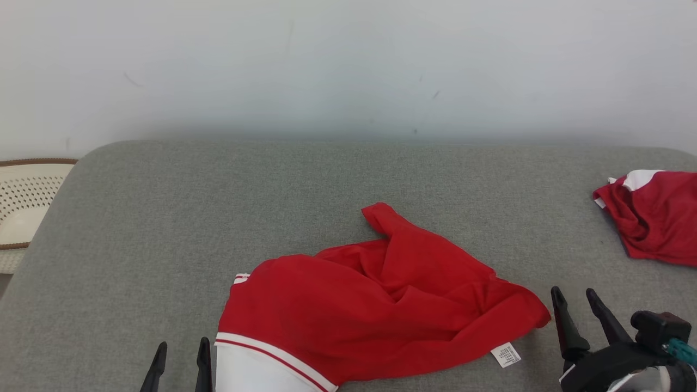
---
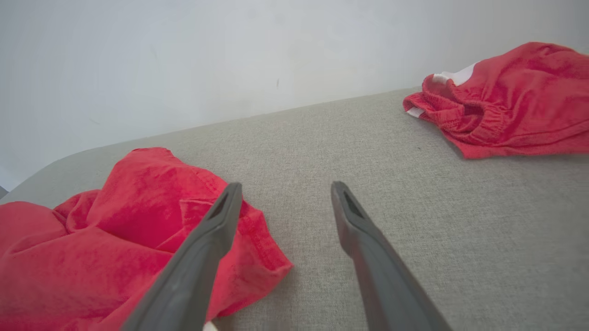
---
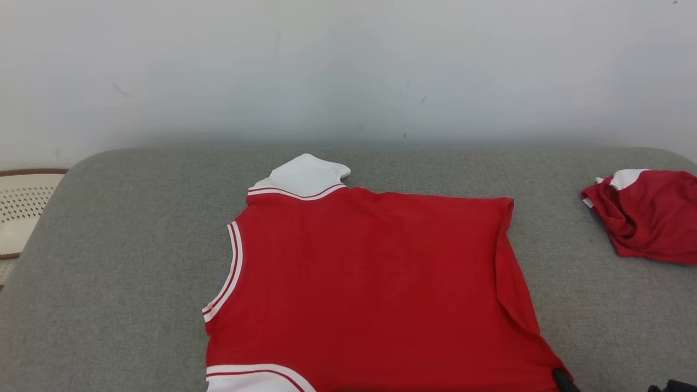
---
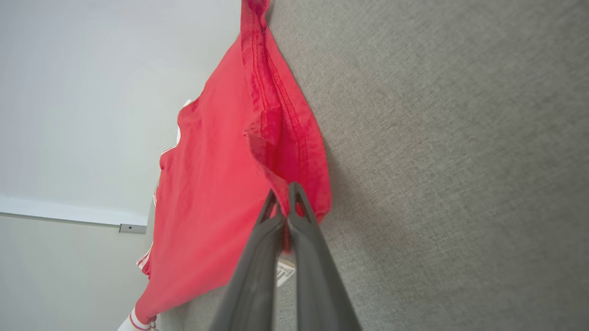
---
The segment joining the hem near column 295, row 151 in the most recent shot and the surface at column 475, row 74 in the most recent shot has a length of 97 millimetres.
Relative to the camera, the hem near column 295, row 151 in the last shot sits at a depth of 147 millimetres.
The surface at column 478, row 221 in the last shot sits 81 millimetres from the camera.
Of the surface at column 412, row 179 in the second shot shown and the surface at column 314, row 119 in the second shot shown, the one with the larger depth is the surface at column 314, row 119 in the second shot shown.
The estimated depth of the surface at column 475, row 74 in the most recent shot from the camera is 87 millimetres.
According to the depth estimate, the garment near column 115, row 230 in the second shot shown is 178 millimetres from the camera.
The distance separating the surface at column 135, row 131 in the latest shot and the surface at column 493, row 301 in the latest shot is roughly 852 millimetres.
